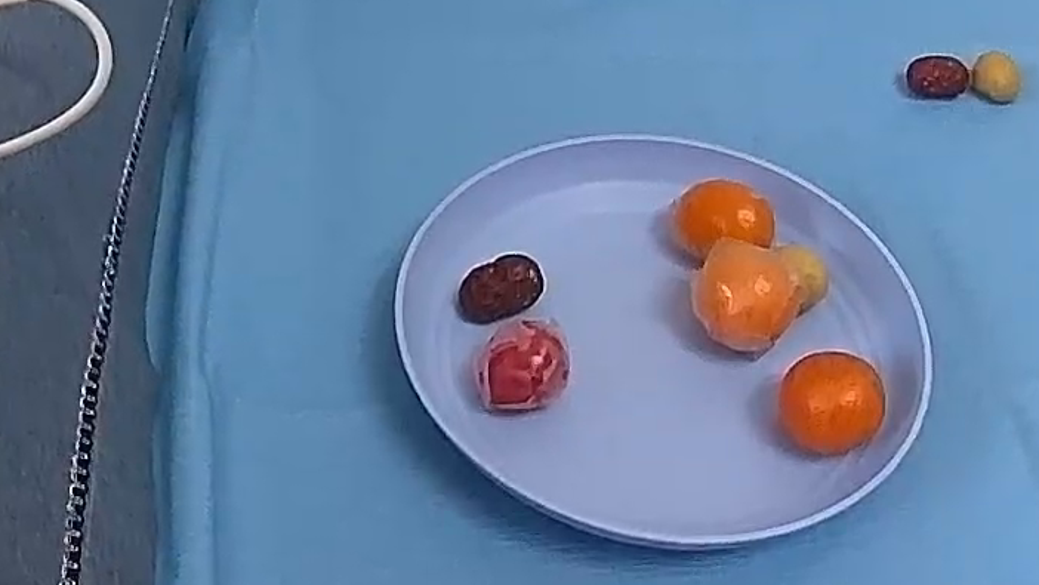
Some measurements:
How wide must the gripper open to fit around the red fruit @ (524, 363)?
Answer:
33 mm
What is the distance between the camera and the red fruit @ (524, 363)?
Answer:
375 mm
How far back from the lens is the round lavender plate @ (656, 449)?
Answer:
375 mm
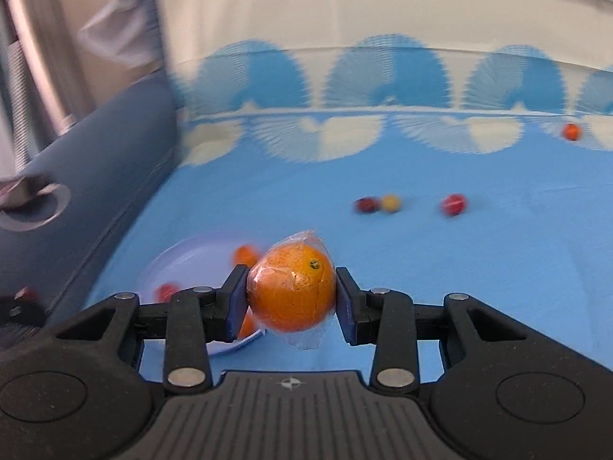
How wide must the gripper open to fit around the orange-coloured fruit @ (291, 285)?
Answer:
31 mm
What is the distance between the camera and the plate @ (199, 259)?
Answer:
472 mm
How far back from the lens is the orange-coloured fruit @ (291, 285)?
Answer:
117 mm
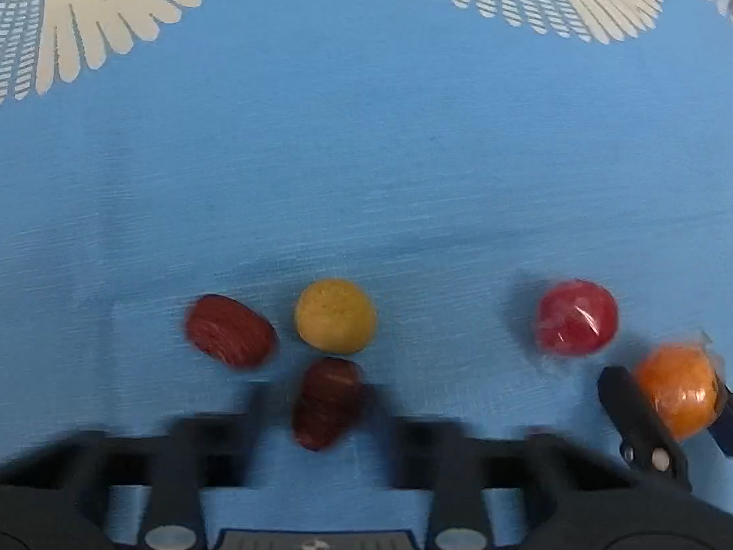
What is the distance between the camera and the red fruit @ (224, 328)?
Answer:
162 mm
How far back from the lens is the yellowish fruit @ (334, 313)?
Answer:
160 mm
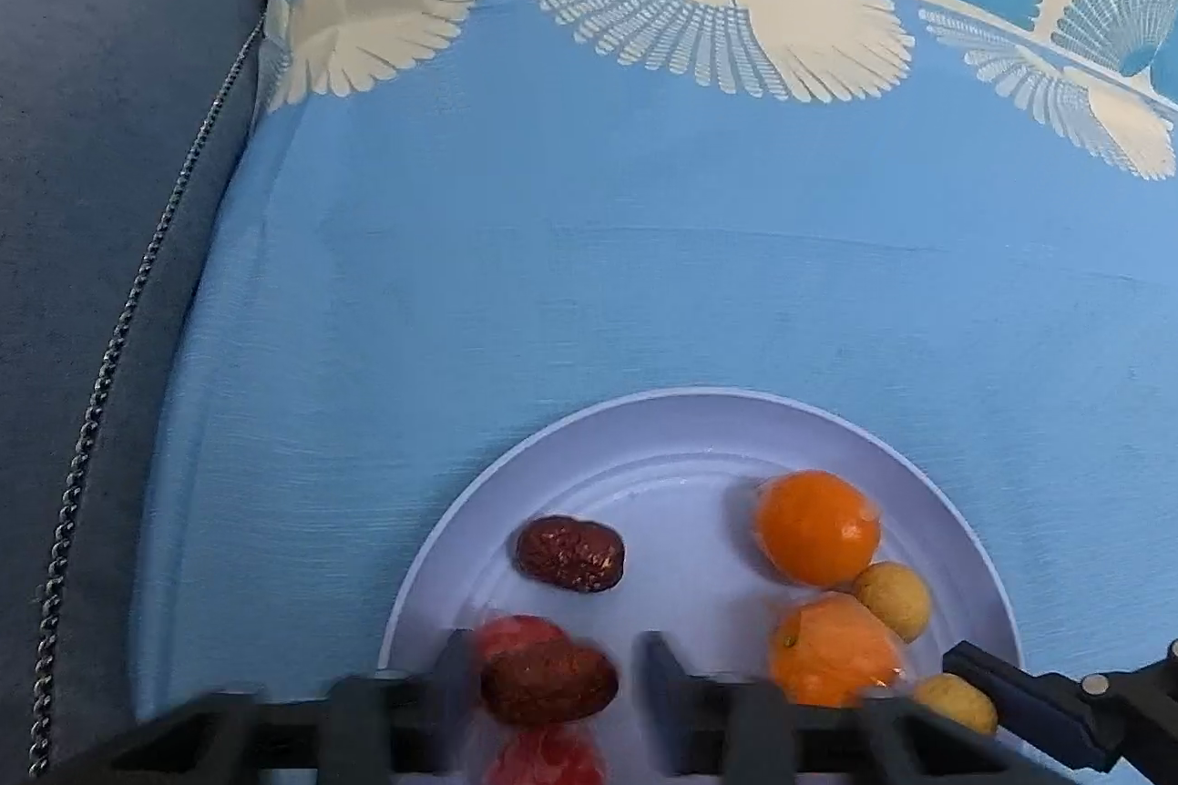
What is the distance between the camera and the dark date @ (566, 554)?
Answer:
199 mm
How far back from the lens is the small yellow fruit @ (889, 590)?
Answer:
191 mm
